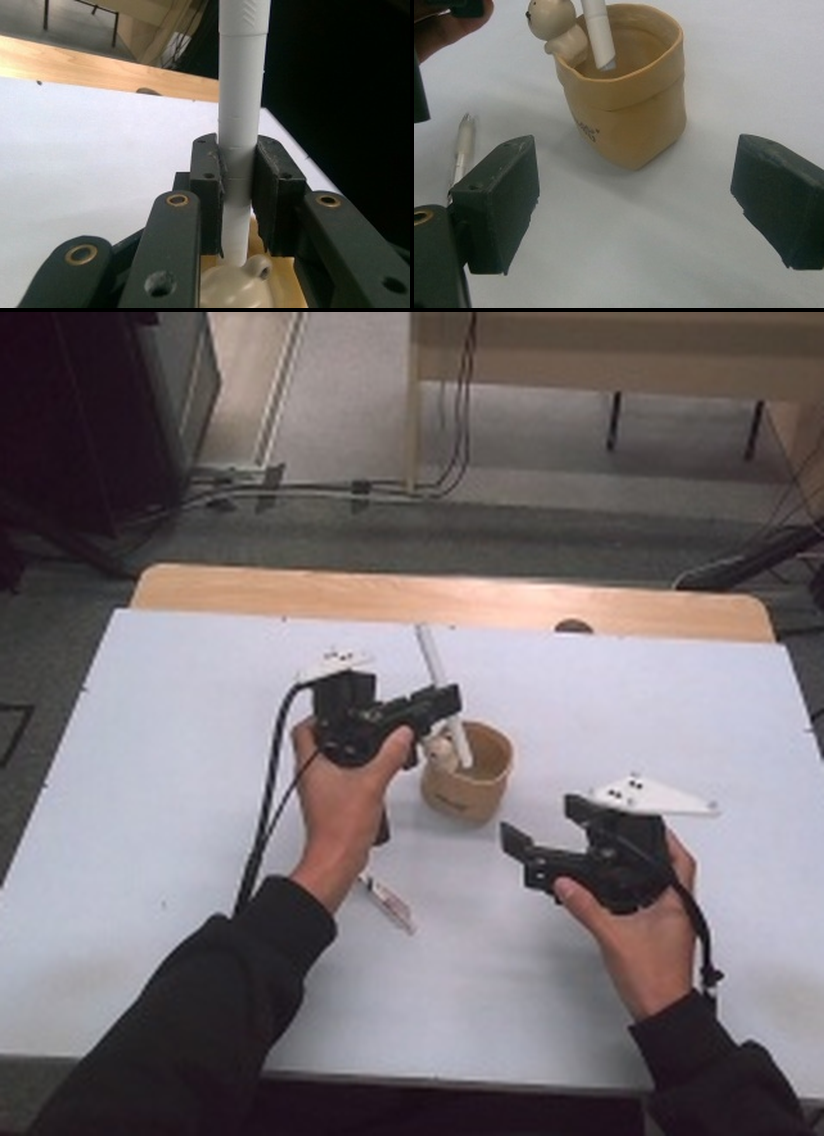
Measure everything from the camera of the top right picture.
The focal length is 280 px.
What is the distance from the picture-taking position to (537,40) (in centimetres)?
32.7

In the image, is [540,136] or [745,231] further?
[540,136]

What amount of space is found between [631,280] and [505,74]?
0.24 meters

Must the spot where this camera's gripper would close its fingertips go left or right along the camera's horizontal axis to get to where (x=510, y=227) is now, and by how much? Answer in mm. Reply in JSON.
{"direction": "left", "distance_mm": 38}

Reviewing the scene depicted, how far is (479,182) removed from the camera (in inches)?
2.75

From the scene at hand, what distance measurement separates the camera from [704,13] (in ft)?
0.96

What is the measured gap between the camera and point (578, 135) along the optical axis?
22.0cm

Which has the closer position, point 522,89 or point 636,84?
point 636,84

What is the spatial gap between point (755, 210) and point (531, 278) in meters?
0.13

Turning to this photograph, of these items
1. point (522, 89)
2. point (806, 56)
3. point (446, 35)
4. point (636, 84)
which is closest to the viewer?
point (636, 84)

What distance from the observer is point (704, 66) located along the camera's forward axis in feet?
0.80

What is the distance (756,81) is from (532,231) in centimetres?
19.9

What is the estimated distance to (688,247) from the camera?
153 millimetres

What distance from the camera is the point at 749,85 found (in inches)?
8.58

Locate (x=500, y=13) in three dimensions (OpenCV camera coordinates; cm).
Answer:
(-17.1, -20.2, 39.6)

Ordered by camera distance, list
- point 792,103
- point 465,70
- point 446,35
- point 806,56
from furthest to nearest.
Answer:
point 465,70 → point 806,56 → point 792,103 → point 446,35

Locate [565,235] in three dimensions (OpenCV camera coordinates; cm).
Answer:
(-3.3, 5.0, 17.1)

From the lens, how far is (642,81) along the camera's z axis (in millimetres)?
133

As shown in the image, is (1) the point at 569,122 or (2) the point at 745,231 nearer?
(2) the point at 745,231

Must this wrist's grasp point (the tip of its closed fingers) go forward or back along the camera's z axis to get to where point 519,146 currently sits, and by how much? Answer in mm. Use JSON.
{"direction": "back", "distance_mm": 23}

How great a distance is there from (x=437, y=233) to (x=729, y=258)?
135 millimetres

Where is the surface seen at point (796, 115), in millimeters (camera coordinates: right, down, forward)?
(122, -26, 192)

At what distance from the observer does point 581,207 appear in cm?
18.1

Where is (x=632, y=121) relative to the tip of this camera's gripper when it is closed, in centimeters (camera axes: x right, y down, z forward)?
(0.0, -2.4, 3.9)

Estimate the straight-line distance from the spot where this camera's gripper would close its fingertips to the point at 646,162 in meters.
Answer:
0.07

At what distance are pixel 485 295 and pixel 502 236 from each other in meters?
0.11

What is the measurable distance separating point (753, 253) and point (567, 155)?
136 mm
